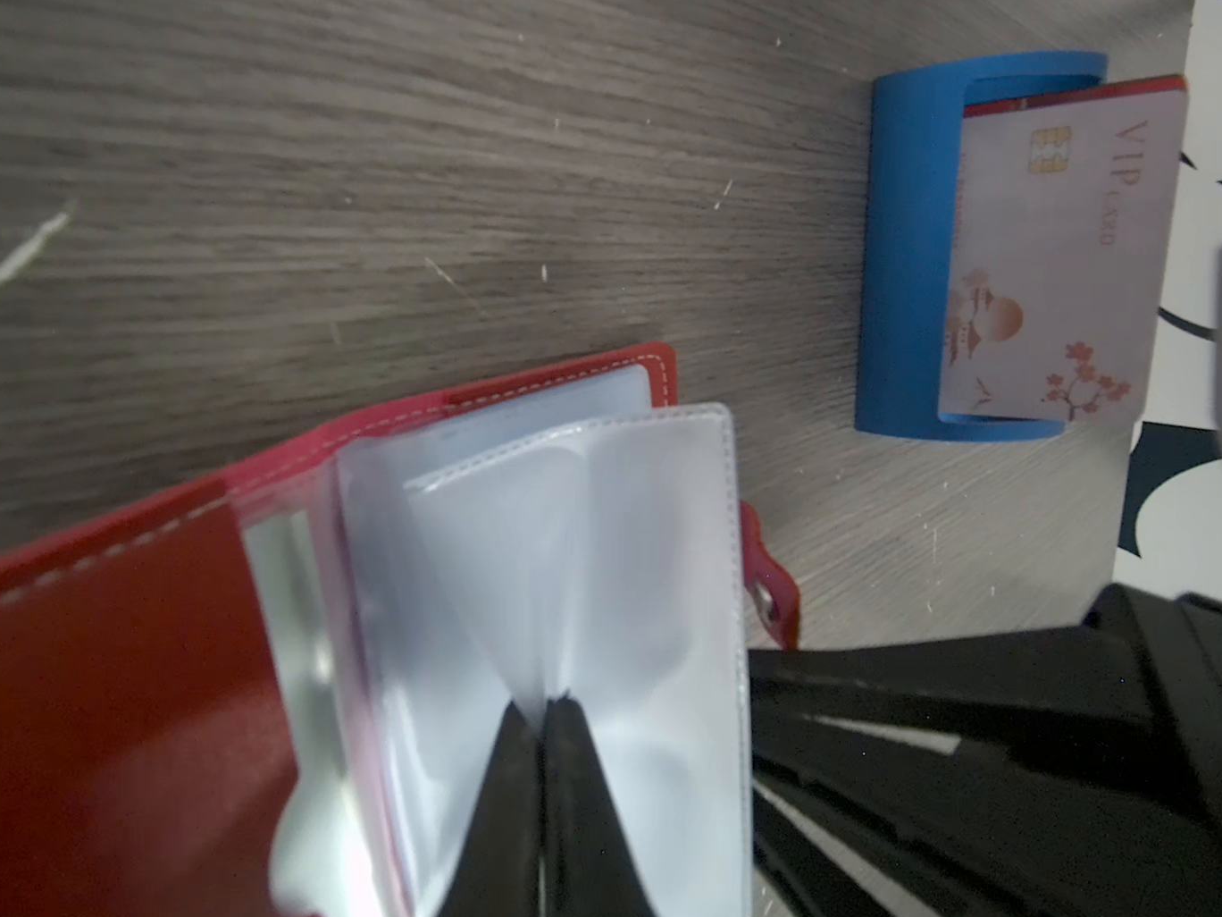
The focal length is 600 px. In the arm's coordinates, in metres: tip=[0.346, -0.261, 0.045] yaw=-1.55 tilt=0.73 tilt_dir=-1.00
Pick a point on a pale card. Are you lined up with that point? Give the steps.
Pale card: at (1058, 256)
Going straight down, the gripper lands at: (444, 675)
Error right in the image ≈ 0.177 m
Error up in the image ≈ 0.081 m
Image right, in the arm's axes = (cos(yaw), sin(yaw)) = (cos(-1.55), sin(-1.55)) = (0.021, -1.000)
Image up, in the arm's axes = (-sin(yaw), cos(yaw)) = (1.000, 0.021)
Move = error right × image right + error up × image up = 0.177 × (0.021, -1.000) + 0.081 × (1.000, 0.021) = (0.085, -0.175) m
New position = tip + move = (0.346, -0.261) + (0.085, -0.175) = (0.431, -0.436) m
Distance to move = √(0.085² + (-0.175)²) = 0.195 m
Lined up (within 0.02 m)? 0.195 ≥ 0.02, so no
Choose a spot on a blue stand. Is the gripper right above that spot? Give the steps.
Blue stand: at (902, 256)
Going straight down, the gripper lands at: (444, 675)
Error right in the image ≈ 0.153 m
Error up in the image ≈ 0.083 m
Image right, in the arm's axes = (cos(yaw), sin(yaw)) = (cos(-1.55), sin(-1.55)) = (0.021, -1.000)
Image up, in the arm's axes = (-sin(yaw), cos(yaw)) = (1.000, 0.021)
Move = error right × image right + error up × image up = 0.153 × (0.021, -1.000) + 0.083 × (1.000, 0.021) = (0.086, -0.151) m
New position = tip + move = (0.346, -0.261) + (0.086, -0.151) = (0.432, -0.412) m
Distance to move = √(0.086² + (-0.151)²) = 0.174 m
Lined up (within 0.02 m)? 0.174 ≥ 0.02, so no
